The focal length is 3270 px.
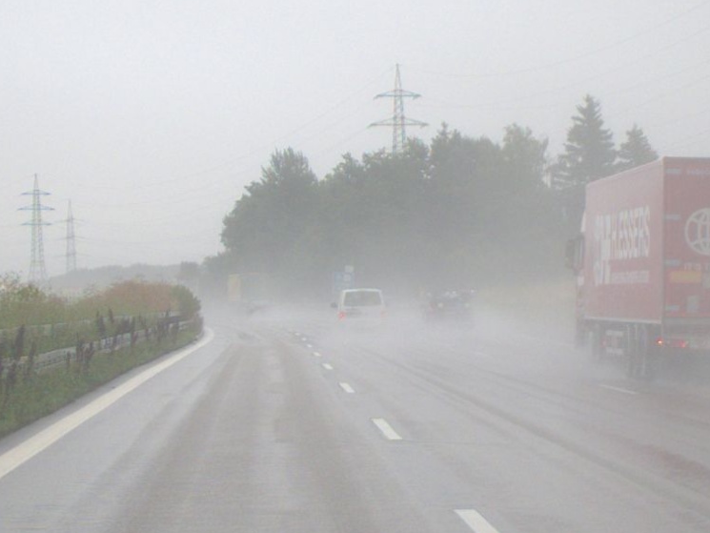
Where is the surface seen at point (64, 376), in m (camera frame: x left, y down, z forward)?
(3.92, 1.46, 43.91)

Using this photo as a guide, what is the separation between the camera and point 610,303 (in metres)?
56.6

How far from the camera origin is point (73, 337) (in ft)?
163

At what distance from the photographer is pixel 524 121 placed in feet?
186

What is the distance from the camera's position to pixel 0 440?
3301 centimetres

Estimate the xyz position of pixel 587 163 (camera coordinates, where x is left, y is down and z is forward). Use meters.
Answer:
(-4.04, -1.77, 56.68)

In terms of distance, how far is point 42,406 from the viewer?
38.4m

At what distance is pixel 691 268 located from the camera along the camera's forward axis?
2220 inches

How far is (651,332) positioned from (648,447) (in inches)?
78.0

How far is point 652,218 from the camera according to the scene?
56502 millimetres

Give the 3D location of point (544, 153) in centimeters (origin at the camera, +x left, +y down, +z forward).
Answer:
(-329, -195, 5663)

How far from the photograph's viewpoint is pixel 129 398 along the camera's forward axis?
47.3 m

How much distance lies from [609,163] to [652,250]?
5.51ft

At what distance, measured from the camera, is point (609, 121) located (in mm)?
56552
